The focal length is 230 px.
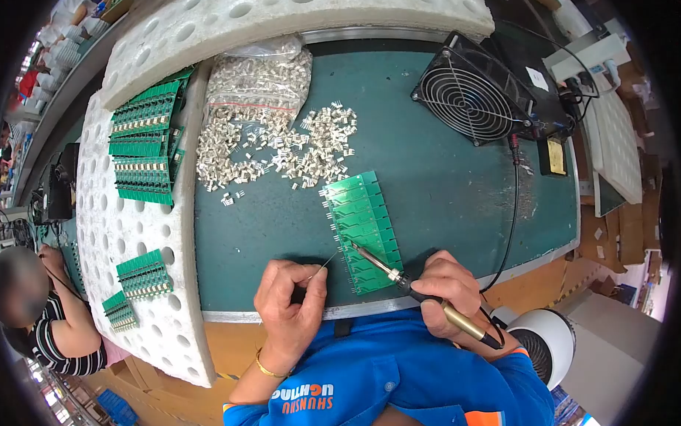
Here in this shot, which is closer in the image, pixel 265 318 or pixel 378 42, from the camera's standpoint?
pixel 265 318

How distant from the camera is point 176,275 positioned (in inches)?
9.26

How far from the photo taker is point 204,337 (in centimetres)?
26.6

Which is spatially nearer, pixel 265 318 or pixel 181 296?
pixel 265 318

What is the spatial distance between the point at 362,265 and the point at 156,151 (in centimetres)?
29.5

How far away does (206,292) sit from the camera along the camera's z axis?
27.5 centimetres

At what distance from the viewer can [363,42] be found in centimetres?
25.8

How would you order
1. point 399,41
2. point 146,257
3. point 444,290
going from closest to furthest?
point 444,290, point 146,257, point 399,41

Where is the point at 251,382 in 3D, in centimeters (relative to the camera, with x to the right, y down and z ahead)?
(-12.3, 23.9, 23.6)

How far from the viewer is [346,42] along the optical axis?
0.26 meters

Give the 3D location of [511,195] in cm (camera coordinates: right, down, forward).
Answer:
(26.7, -2.9, 27.8)

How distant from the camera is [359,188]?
0.26 meters

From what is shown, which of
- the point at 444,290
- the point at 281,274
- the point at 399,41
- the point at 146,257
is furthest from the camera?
the point at 399,41

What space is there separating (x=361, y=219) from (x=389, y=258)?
0.193 feet

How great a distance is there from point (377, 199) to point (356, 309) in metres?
0.14

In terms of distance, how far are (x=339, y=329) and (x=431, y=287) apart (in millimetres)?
190

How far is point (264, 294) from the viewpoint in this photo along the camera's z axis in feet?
0.69

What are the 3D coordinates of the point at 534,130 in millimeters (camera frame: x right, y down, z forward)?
(273, -117, 214)

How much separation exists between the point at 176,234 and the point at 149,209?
0.211ft

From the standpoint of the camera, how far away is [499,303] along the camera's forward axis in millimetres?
1103

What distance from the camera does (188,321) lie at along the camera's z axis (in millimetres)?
238

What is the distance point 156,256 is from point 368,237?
0.29 meters

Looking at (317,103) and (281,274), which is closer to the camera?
(281,274)
